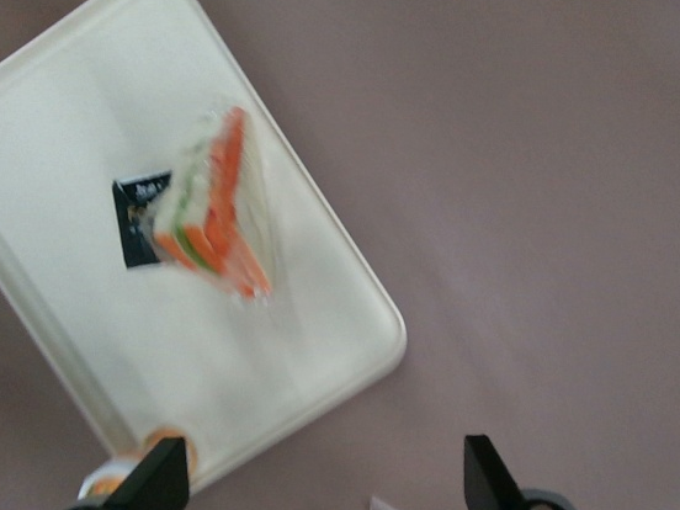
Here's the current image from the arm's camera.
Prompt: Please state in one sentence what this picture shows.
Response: The picture shows a pale tray on a brownish surface, holding what appears to be a wrapped sandwich and a small dark packet, with black gripper fingers at the lower edge.

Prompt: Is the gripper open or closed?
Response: The gripper is open.

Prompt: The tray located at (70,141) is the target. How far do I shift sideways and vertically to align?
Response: left by 23.5 centimetres, then up by 13.6 centimetres

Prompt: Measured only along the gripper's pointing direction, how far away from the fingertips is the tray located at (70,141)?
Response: 25.9 centimetres

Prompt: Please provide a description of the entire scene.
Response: A pale, rectangular tray with rounded corners rests at an angle on a plain mauve-brown surface. On it lie what appears to be a sandwich in clear wrapping, with orange and green layers, and a small dark packet partly beneath it. Two black gripper fingers are visible along the lower edge, and an orange and white object is partly hidden near the left one.

